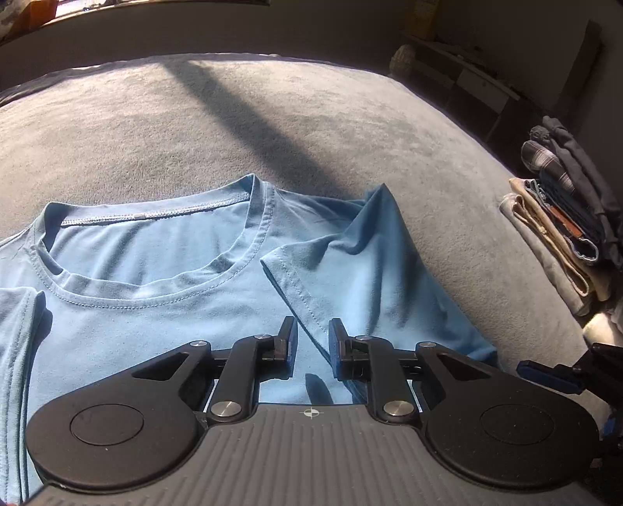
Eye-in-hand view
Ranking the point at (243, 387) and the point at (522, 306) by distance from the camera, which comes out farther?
The point at (522, 306).
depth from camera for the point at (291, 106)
Roughly 42.1 cm.
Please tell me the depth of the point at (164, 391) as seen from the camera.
Roughly 6.4 cm.
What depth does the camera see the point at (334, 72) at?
Roughly 62.7 cm.
